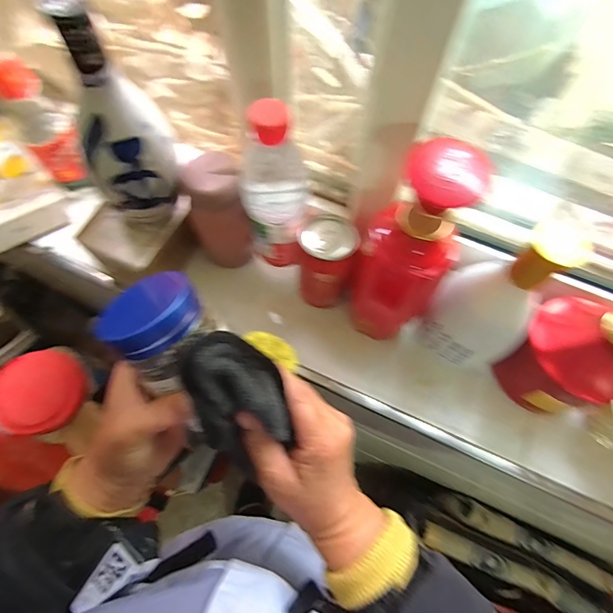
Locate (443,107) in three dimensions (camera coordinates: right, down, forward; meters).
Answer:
(0.269, -0.390, 0.716)

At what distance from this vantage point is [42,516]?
0.259m

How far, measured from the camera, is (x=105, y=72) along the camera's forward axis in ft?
0.923

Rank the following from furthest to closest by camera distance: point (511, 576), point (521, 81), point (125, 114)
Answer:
point (521, 81) → point (511, 576) → point (125, 114)

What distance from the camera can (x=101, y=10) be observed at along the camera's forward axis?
48.5 cm

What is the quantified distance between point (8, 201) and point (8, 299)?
0.305m

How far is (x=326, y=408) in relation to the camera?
0.278 metres

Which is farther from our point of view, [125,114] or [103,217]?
[103,217]

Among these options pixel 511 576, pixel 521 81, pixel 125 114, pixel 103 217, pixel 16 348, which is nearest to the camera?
pixel 125 114

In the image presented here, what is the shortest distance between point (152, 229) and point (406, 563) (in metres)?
0.397

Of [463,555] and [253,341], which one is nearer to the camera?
[253,341]

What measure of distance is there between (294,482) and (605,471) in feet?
1.180

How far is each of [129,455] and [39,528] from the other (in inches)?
3.50

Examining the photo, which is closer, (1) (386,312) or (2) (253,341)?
(2) (253,341)

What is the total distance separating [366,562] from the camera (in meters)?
0.254

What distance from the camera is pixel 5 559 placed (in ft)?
0.827

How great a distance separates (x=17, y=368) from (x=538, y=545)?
0.876 meters

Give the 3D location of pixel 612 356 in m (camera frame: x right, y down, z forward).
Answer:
(0.259, 0.043, 0.310)

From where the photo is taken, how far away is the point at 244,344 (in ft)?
0.759

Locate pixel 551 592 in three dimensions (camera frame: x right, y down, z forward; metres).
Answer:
(0.406, 0.475, 0.606)

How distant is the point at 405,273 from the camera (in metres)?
0.306

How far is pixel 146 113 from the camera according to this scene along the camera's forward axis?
0.325 m

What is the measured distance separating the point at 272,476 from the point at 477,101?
0.776 metres
